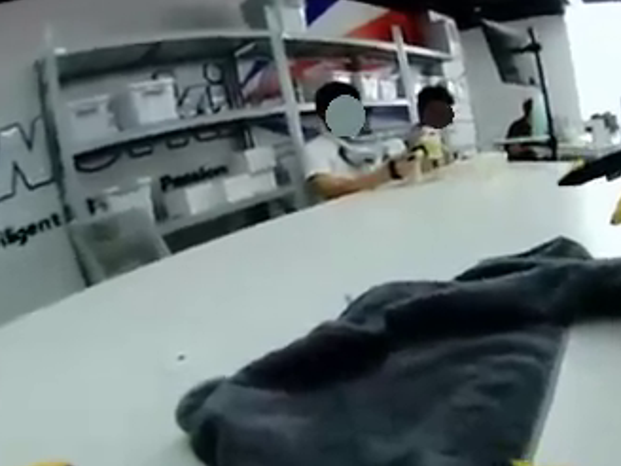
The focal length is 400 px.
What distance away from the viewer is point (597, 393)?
0.236 metres

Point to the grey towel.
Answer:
(402, 440)

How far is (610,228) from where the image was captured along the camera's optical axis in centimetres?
59.4

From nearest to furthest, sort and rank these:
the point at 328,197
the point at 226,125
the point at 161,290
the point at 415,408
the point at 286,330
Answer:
1. the point at 415,408
2. the point at 286,330
3. the point at 161,290
4. the point at 328,197
5. the point at 226,125

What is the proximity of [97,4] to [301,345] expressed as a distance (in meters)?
3.063

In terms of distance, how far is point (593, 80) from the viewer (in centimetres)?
424.9

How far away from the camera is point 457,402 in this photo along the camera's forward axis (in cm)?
26.4

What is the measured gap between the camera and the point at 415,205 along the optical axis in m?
1.045

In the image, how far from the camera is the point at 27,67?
6.417 ft

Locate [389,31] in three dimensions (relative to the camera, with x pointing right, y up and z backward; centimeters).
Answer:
(100.4, 263.8, -462.4)

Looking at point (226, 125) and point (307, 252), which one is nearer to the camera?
point (307, 252)

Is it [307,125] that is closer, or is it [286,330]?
[286,330]

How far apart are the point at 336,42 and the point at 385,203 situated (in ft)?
8.027

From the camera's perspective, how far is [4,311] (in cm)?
188.5

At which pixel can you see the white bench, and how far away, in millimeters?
(89,383), 408 millimeters

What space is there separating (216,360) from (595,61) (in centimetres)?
613.5

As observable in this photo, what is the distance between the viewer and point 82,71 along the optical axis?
206.5 centimetres

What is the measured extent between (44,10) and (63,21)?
7.24 inches

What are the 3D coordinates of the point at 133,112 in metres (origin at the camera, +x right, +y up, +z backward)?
(-0.925, 0.663, -1.902)
